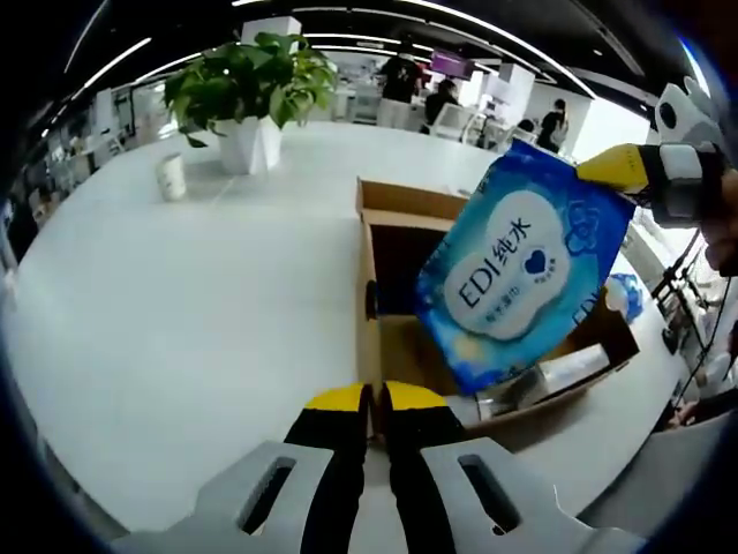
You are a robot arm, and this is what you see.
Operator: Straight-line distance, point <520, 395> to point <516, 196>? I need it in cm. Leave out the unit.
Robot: 15.5
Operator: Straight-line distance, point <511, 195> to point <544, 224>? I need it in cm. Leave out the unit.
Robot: 2.8
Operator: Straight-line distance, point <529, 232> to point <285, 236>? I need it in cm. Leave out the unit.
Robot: 28.2
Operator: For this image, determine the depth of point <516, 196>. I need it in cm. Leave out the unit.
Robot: 12.7
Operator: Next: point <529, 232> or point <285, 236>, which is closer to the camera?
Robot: point <529, 232>
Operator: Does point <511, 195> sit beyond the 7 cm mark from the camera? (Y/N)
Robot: Y.
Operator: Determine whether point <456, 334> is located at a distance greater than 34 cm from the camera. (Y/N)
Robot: N.
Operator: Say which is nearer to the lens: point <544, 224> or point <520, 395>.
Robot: point <544, 224>
